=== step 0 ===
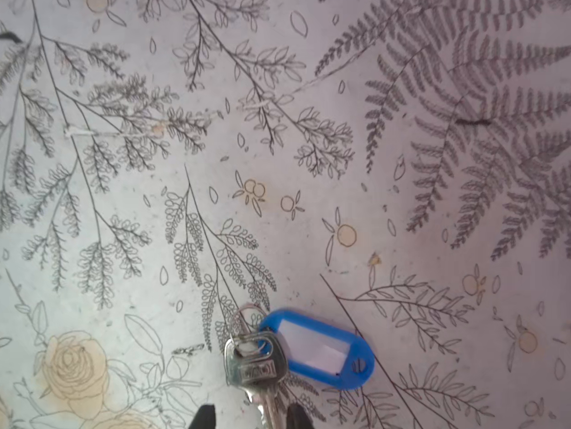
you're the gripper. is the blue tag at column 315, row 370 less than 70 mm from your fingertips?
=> Yes.
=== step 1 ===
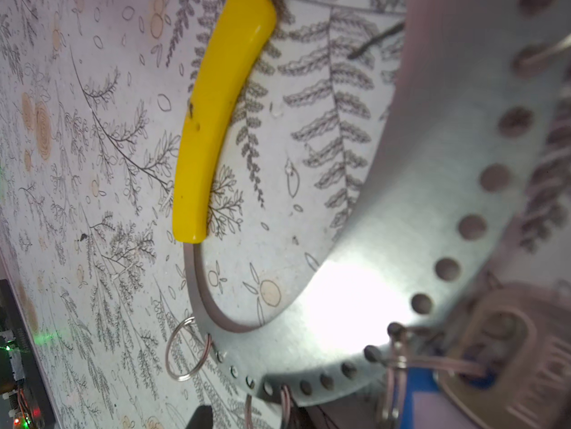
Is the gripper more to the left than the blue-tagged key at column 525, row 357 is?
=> Yes.
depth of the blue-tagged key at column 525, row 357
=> 57 mm.
